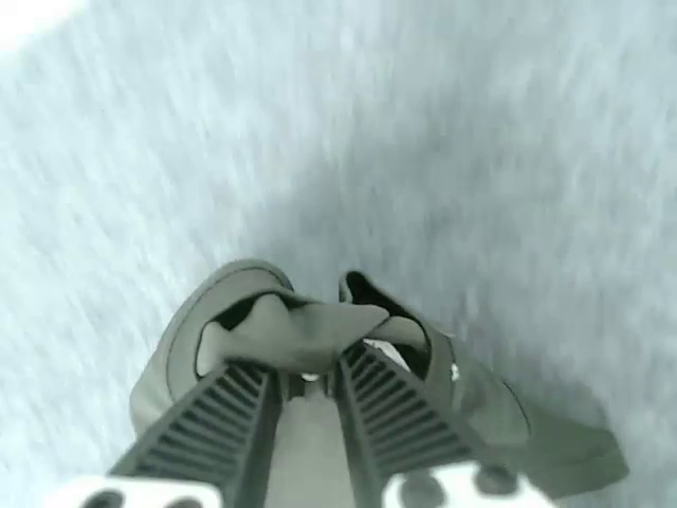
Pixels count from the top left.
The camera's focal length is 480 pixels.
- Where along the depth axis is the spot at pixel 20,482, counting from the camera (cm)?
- Approximately 29.3 centimeters.
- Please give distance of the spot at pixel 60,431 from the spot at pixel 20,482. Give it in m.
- Approximately 0.043 meters.
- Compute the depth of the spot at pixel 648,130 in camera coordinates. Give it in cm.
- Approximately 24.5 centimeters.
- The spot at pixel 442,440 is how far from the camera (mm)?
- Approximately 87 millimeters.
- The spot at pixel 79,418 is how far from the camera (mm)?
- Approximately 290 millimeters.
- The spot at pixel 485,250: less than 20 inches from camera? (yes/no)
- Yes.
